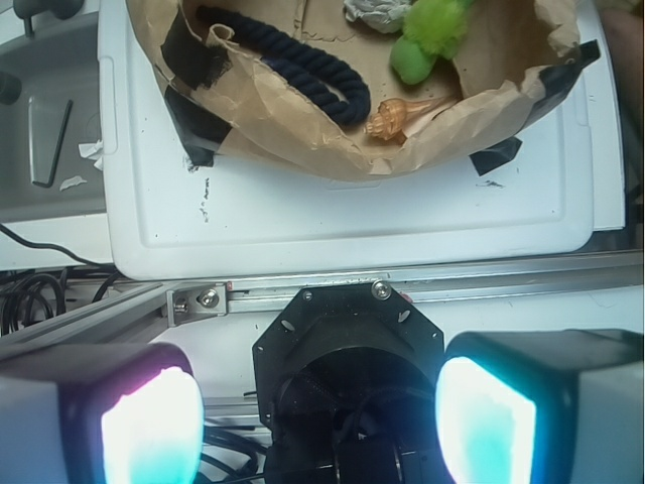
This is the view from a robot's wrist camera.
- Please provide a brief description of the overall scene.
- An open brown paper bag with black tape on it holds a dark rope, a bright green fuzzy item and an orange-tan object resembling a seashell. It rests on a white plastic surface, with a grey basin-like area to the left. Metal rails, black cables and two brightly glowing gripper fingers are visible in the lower part of the view.
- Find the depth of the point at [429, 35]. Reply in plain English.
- The camera is 9.4 inches from the point at [429, 35].
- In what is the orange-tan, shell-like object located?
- The shell-like object is in the brown paper bag.
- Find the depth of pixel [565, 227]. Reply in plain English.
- About 11.0 inches.
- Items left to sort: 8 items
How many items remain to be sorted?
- 8 items
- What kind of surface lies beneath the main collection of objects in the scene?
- A flat white plastic surface
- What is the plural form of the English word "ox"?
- Oxen
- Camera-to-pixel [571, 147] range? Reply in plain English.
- 10.8 inches or so.
